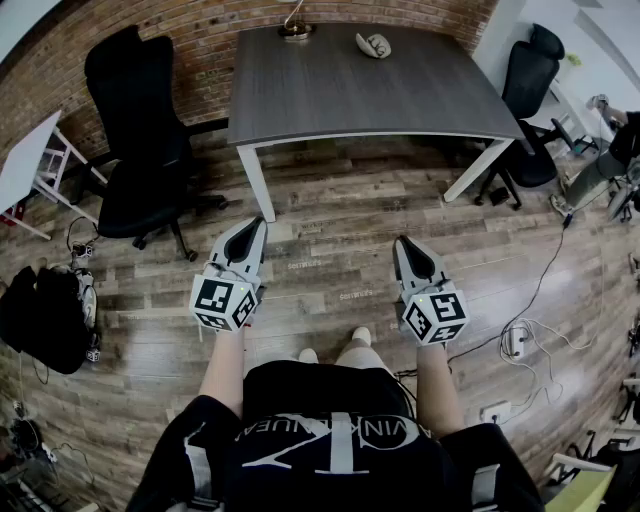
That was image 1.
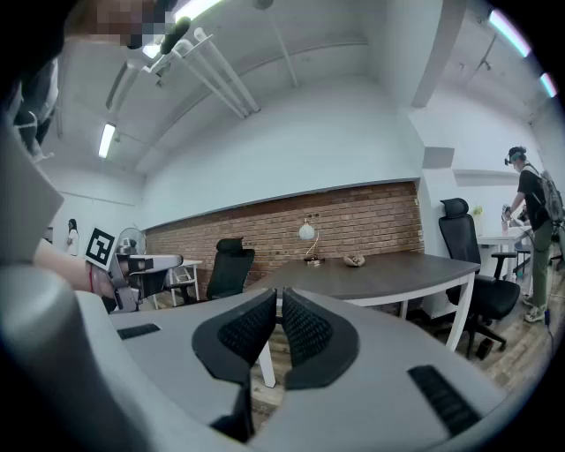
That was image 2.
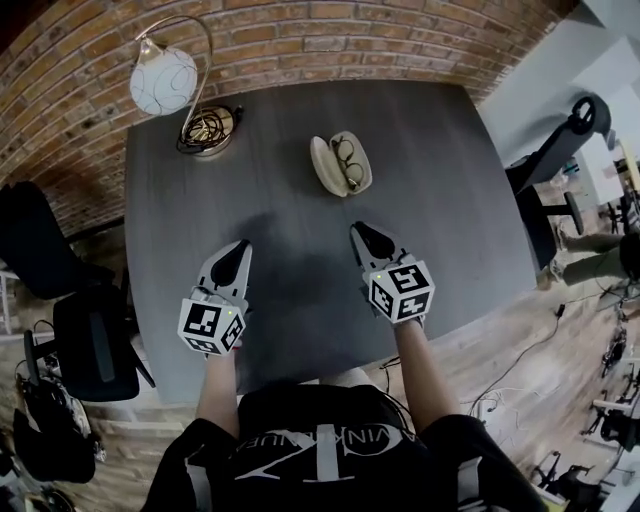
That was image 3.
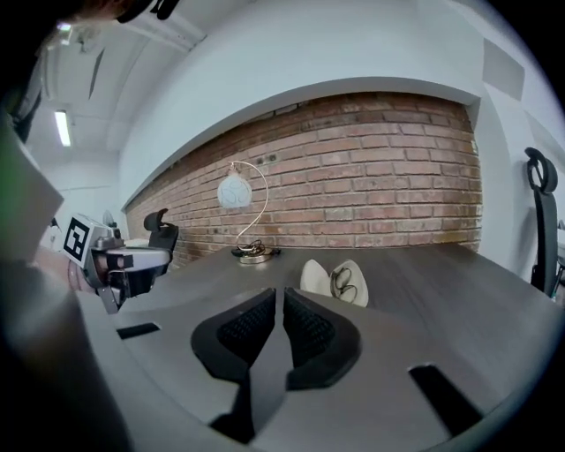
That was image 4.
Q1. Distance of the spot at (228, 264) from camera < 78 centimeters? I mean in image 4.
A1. Yes

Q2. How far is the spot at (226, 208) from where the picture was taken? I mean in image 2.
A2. 164 centimeters

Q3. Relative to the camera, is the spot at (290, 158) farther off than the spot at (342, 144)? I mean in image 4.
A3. Yes

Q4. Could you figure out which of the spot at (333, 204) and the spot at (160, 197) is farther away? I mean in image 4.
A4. The spot at (160, 197)

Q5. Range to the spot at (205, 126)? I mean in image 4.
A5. 58 centimeters

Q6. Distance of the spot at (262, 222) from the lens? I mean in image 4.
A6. 68 centimeters

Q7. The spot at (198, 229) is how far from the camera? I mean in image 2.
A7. 192 centimeters

